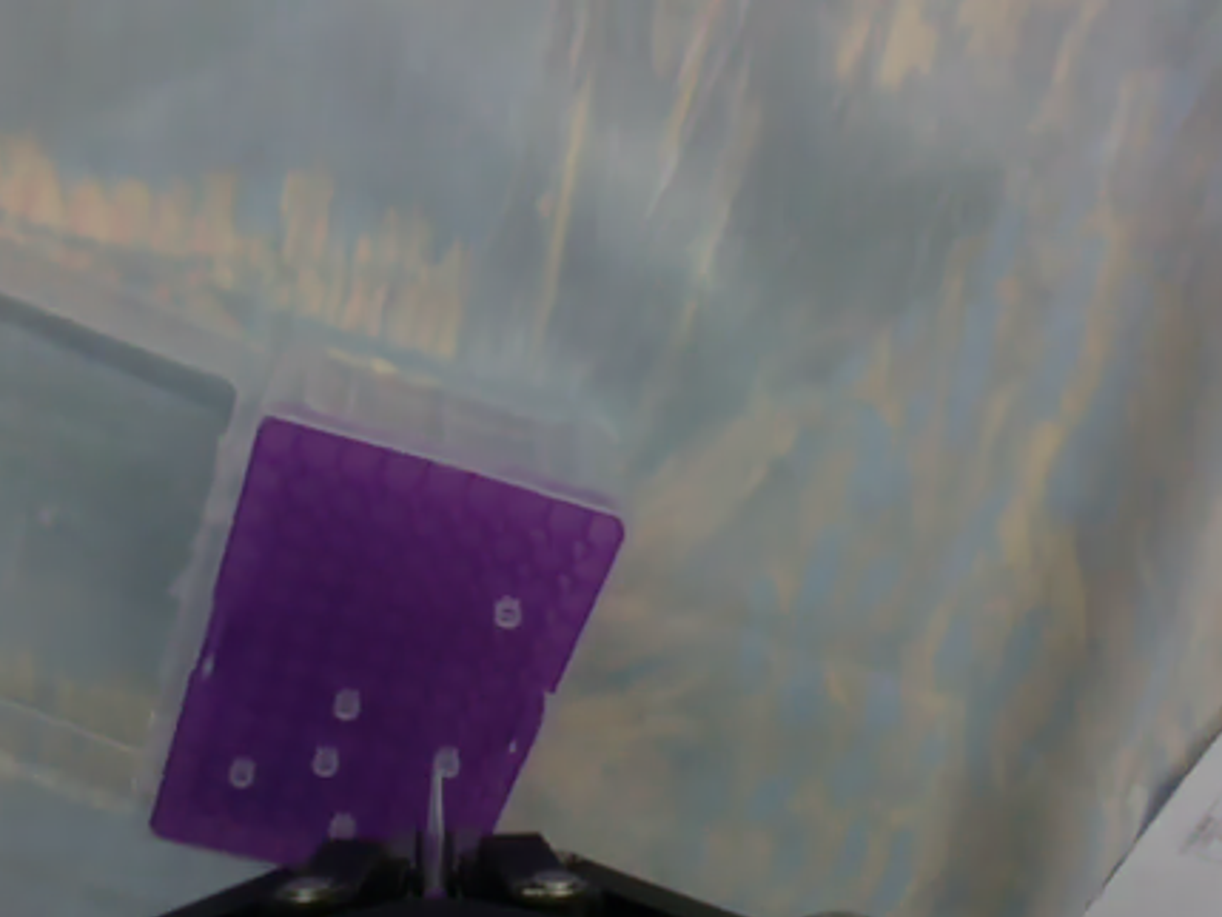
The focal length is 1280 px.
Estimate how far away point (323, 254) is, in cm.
28.5
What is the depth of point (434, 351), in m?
0.297
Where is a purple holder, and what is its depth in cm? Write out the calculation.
Location: (411, 570)
Edges: (210, 624), (542, 716)
Apparent span = sqrt((542 - 210)^2 + (716 - 624)^2) = 345 px
True span: about 7.7 cm
Depth = focal length * true span / apparent span = 1280 * 7.7 / 345 = 28.6 cm
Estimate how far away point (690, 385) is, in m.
0.300
